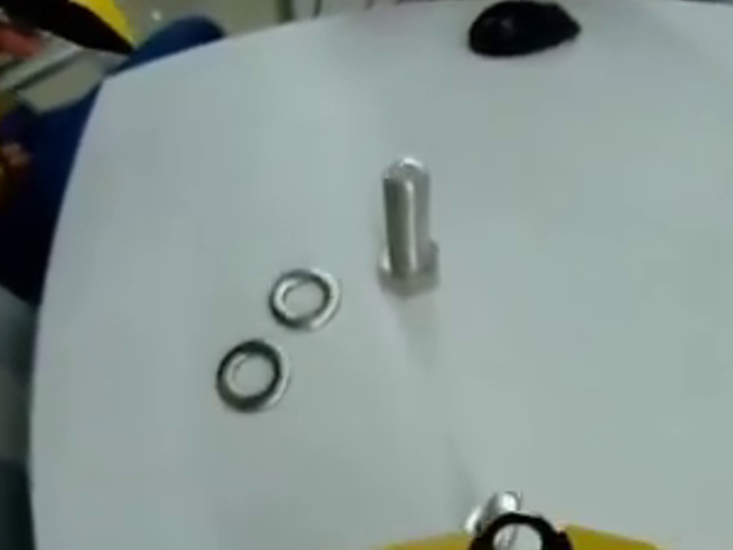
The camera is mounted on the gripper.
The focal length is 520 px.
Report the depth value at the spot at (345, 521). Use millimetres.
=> 191
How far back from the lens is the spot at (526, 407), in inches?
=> 8.3
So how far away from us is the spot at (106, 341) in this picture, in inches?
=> 10.2
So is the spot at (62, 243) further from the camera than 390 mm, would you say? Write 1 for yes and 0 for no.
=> 0
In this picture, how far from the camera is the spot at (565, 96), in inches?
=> 14.0
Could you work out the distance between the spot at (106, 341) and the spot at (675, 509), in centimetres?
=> 29.3
